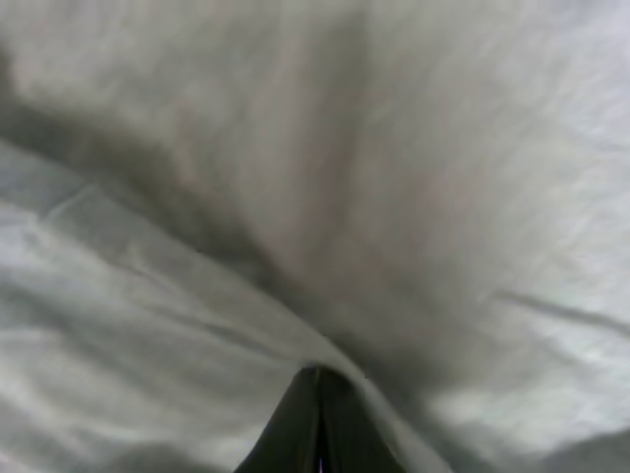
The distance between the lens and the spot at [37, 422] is 111 mm.
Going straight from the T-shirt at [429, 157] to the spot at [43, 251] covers 99 mm.
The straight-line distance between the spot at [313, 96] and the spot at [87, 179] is 62 mm.
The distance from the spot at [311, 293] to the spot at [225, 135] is 44 mm.
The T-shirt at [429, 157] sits 100 mm from the camera.
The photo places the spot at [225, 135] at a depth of 106 mm.
